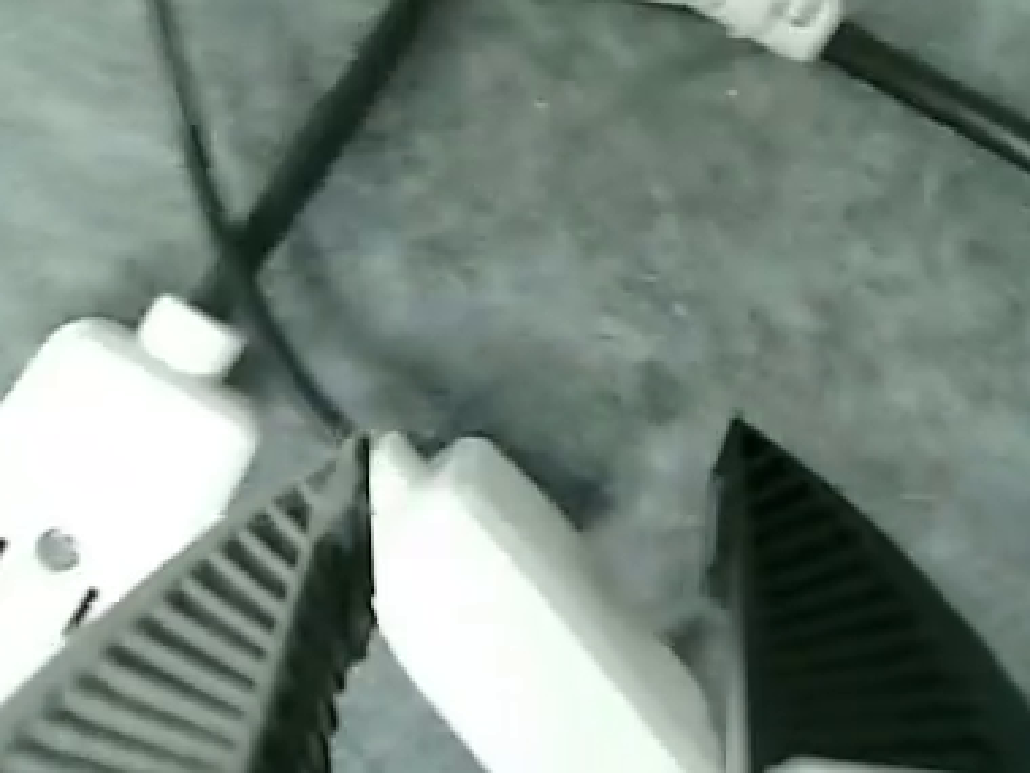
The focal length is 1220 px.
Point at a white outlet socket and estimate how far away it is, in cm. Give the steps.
Location: (538, 646)
Opposite edges: (438, 716), (601, 584)
Size in the image = √((601 - 438)² + (716 - 584)²) = 210 px
Real size ≈ 2.4 cm
Distance = focal length × real size / size in the image = 1220 × 2.4 / 210 = 13.9 cm
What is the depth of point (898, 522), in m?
0.162
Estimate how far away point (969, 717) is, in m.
0.086
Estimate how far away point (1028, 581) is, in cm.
16.4
